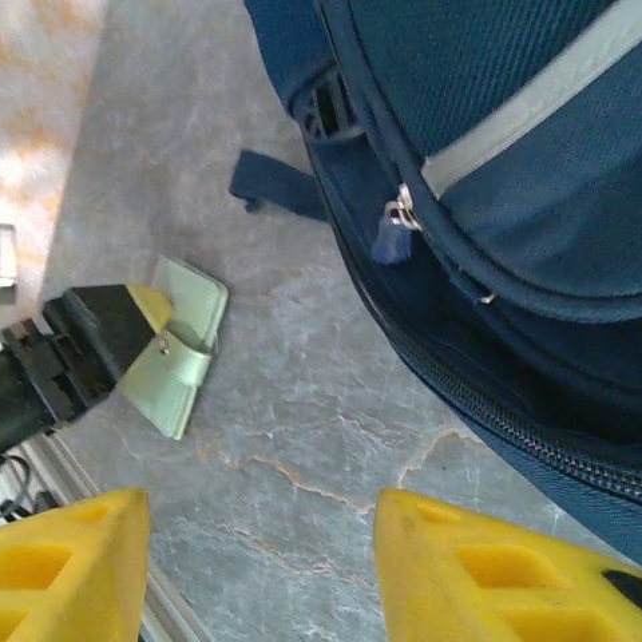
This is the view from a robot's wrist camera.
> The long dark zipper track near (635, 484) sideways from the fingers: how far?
right by 7.5 cm
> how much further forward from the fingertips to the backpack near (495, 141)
about 6.1 cm
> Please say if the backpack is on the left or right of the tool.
right
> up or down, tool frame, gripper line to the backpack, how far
up by 5.6 cm
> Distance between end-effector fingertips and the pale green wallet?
about 26.4 cm
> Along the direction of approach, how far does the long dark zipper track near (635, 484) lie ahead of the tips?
about 1.1 cm
